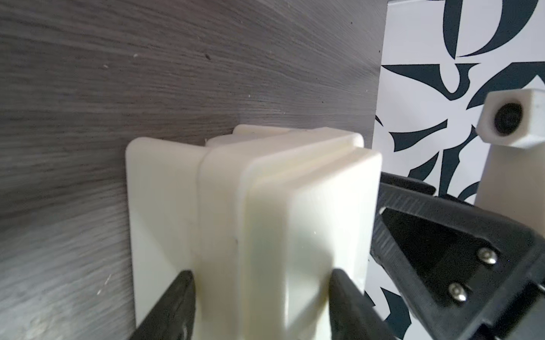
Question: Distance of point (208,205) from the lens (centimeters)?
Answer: Depth: 8.1 cm.

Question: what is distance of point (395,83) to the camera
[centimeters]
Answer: It's roughly 59.6 cm from the lens.

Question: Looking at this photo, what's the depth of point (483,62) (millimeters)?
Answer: Roughly 523 mm.

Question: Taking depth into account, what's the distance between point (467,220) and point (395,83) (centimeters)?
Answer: 55.5 cm or so.

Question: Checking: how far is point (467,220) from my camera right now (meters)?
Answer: Maybe 0.122 m.

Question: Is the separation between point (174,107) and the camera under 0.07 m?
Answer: No

